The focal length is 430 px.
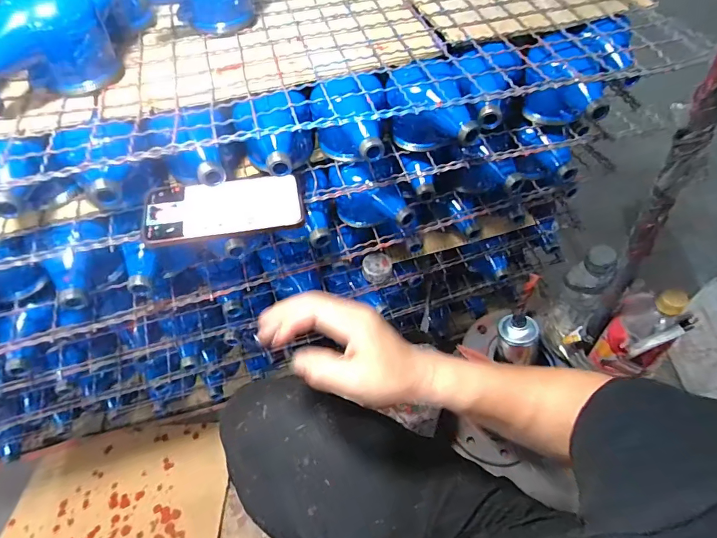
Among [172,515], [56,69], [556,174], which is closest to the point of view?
[56,69]

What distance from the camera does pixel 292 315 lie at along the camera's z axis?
1.153 feet

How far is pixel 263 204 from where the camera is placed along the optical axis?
470mm

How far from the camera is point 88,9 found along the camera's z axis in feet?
1.38

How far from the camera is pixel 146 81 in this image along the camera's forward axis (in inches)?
17.92

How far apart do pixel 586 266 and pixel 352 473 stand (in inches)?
16.31

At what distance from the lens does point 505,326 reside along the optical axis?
69.1 centimetres

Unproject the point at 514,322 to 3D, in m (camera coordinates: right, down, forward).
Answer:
(0.257, 0.087, 0.686)

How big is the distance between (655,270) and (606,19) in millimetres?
777

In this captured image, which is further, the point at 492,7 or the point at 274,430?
the point at 492,7

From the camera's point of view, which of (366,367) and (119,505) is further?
(119,505)

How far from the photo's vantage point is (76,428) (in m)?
0.80

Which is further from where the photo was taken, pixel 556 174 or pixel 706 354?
pixel 706 354

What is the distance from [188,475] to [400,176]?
2.362ft

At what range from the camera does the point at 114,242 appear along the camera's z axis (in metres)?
0.45

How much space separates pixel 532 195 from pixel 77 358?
675mm

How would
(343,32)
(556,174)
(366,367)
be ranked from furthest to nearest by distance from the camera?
(556,174) → (343,32) → (366,367)

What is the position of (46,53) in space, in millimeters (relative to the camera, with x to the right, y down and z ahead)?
(-284, -197, 403)

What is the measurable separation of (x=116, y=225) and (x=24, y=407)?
40.4cm

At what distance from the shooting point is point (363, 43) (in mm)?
479

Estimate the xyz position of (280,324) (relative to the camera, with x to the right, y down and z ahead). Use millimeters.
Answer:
(-64, 46, 354)

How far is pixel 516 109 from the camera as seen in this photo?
21.07 inches

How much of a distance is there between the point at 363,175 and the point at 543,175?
25.6cm
